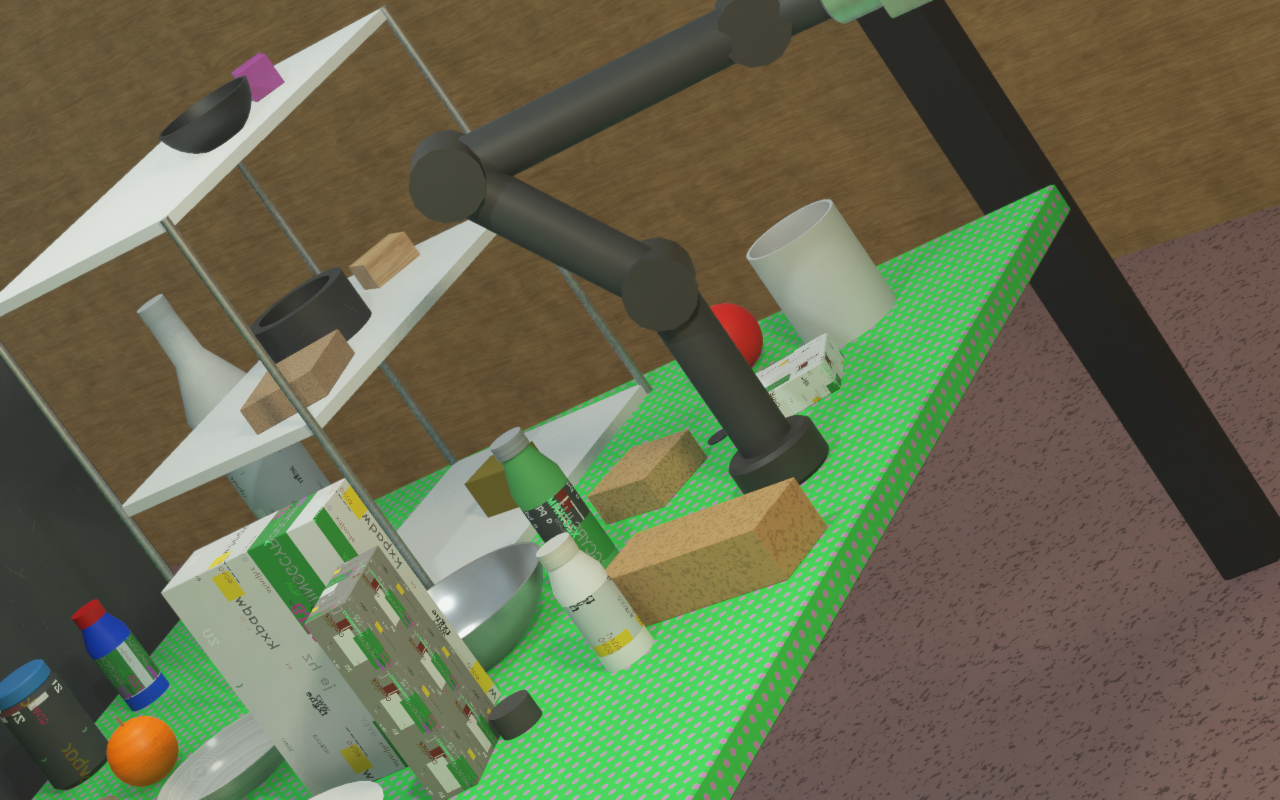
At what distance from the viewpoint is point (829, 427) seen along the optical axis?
312.8 centimetres

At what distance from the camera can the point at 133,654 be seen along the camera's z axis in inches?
143.07

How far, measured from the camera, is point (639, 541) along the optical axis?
2997mm

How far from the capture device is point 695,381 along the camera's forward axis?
9.977ft

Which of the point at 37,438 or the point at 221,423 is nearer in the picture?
the point at 221,423

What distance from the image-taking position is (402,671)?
287.4 cm

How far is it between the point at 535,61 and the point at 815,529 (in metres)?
3.739

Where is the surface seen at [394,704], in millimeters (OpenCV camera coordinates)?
(-183, 227, 2877)

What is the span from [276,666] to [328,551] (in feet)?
0.420

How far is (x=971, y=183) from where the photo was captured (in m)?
4.597

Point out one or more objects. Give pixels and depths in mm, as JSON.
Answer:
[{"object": "bottle", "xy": [594, 604], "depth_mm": 2904}, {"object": "jar", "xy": [51, 725], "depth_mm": 3525}]

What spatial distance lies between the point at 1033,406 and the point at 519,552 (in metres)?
2.640

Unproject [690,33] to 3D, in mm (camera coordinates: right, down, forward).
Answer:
(40, -290, 3047)

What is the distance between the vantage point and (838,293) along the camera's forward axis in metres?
3.285

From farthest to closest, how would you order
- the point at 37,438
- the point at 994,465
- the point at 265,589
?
the point at 994,465 > the point at 37,438 > the point at 265,589

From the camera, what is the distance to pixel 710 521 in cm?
293.4

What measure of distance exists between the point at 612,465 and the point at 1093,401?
2.296m

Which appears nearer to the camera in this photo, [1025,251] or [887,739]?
[1025,251]
